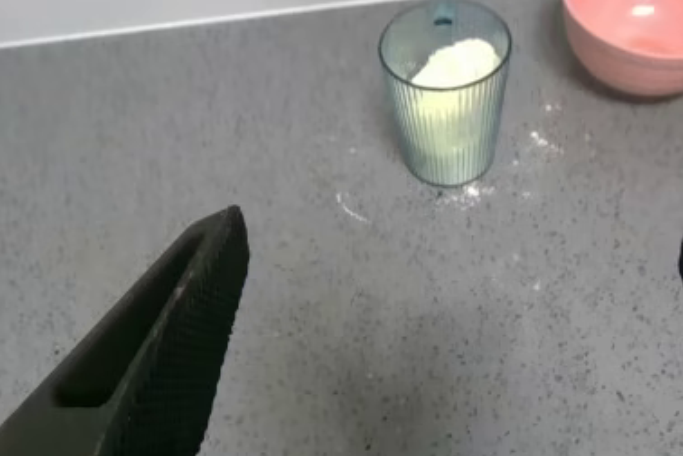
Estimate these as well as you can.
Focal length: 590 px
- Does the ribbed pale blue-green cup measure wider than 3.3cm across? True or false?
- True.
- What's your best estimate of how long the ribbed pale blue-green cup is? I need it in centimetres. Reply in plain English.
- Measured end to end, the ribbed pale blue-green cup is approximately 12.6cm.
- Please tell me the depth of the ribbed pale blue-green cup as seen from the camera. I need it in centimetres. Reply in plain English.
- Along the camera's viewing axis, the ribbed pale blue-green cup is 36.8cm out.
